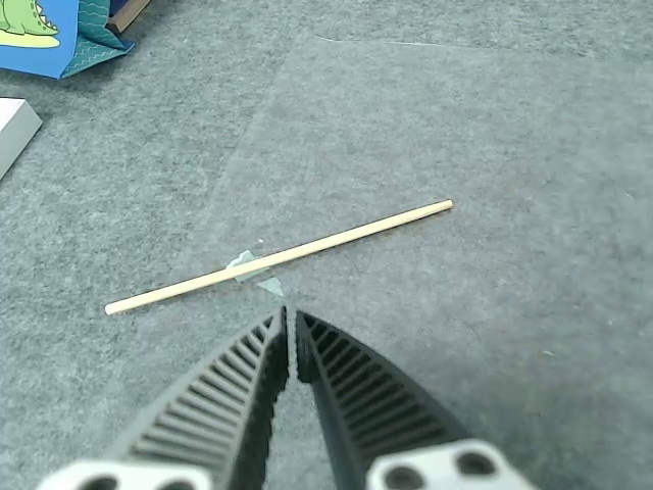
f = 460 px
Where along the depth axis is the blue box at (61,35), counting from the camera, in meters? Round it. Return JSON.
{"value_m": 0.33}
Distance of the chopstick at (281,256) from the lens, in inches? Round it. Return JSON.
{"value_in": 10}
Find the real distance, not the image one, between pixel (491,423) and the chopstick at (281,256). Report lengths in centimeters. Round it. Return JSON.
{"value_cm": 13}
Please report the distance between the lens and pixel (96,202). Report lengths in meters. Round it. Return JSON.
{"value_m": 0.29}
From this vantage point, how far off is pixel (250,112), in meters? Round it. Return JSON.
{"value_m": 0.32}
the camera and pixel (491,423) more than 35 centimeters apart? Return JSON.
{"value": false}
